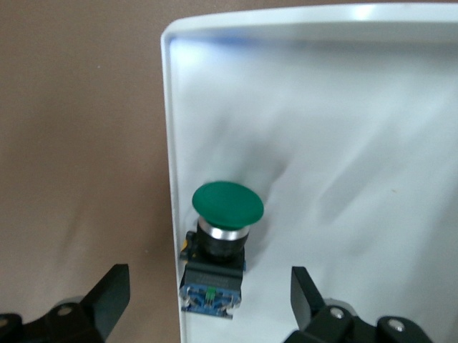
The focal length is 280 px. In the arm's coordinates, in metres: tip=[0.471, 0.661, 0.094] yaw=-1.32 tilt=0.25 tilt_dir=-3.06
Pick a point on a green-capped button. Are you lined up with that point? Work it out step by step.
Green-capped button: pixel (230, 206)
Where the gripper would land: (215, 251)
Offset right in the picture ~ 0.009 m
Offset up in the picture ~ 0.024 m
Picture right, in the arm's axes = (cos(yaw), sin(yaw)) = (cos(-1.32), sin(-1.32)) = (0.248, -0.969)
Picture up, in the arm's axes = (-sin(yaw), cos(yaw)) = (0.969, 0.248)
Move = offset right * picture right + offset up * picture up = 0.009 * (0.248, -0.969) + 0.024 * (0.969, 0.248) = (0.025, -0.003) m
Target = tip + move = (0.471, 0.661) + (0.025, -0.003) = (0.496, 0.658) m
Distance to move = sqrt(0.025**2 + (-0.003)**2) = 0.025 m
Lined up (within 0.02 m)? 0.025 >= 0.02, so no
